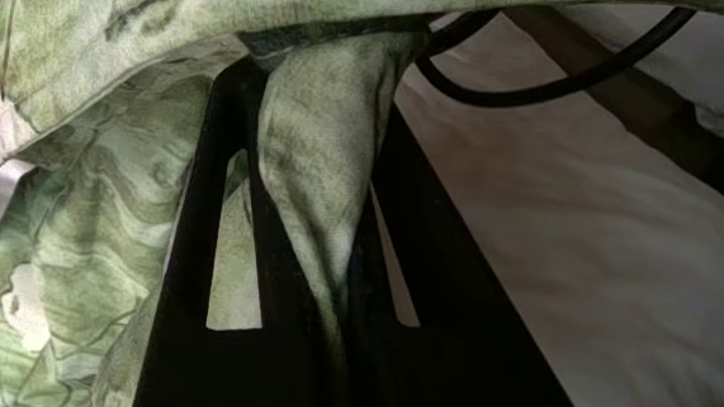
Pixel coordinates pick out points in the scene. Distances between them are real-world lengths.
the point at [642, 147] → the point at [689, 370] length ... 8 in.
the point at [708, 332] to the point at [639, 251] straight line ... 3 in.
the point at [642, 147] depth estimate ... 31 in.
viewer distance to the point at [689, 370] ... 27 in.
camera-to-point at [715, 354] distance ... 27 in.
lens-to-point at [708, 332] distance ... 28 in.
the point at [639, 251] distance to camera ... 28 in.
